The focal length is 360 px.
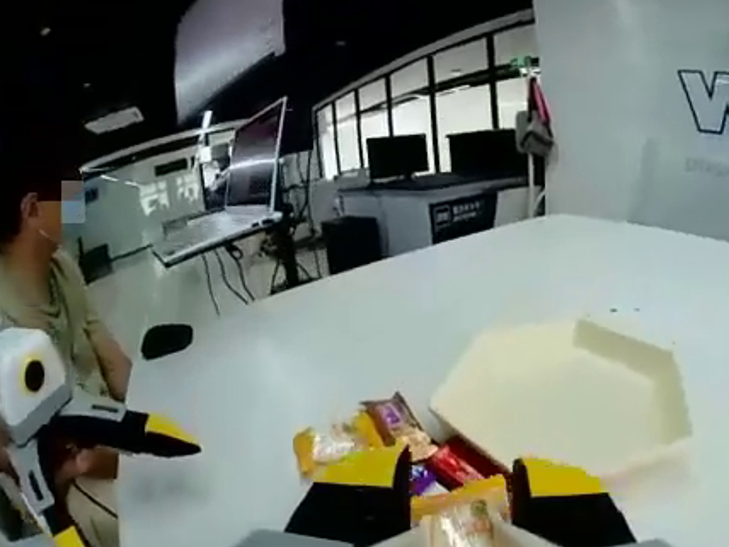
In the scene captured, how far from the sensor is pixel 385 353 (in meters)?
0.40

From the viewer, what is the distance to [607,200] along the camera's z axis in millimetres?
2035

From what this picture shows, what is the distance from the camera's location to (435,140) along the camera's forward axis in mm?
4029

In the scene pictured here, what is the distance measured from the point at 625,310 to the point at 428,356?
27.0cm

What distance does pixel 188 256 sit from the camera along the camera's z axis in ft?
2.02

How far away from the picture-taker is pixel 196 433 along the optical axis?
12.22 inches

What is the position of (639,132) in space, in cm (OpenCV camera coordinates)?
(173.0, -99.3, 171.8)

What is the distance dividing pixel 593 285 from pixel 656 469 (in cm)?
36.6

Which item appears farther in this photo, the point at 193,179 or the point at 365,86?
the point at 193,179

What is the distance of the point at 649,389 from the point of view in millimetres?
225

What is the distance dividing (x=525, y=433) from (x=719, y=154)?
2477 millimetres

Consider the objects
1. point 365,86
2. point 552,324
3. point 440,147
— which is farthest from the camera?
point 365,86

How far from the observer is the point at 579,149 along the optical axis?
6.865 feet

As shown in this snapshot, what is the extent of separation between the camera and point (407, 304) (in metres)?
0.53

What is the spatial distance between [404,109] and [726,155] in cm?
376.5

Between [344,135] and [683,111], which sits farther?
[344,135]

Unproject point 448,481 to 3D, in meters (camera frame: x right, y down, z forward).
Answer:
(0.049, 0.138, 0.205)

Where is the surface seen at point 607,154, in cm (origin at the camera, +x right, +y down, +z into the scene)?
(159.0, -85.8, 193.7)

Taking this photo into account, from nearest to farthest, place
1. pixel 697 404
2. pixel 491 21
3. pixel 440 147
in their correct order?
pixel 697 404 → pixel 491 21 → pixel 440 147

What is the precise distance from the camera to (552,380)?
279mm

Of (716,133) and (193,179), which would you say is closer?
(716,133)

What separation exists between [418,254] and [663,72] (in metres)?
2.31

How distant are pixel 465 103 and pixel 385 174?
1.56m
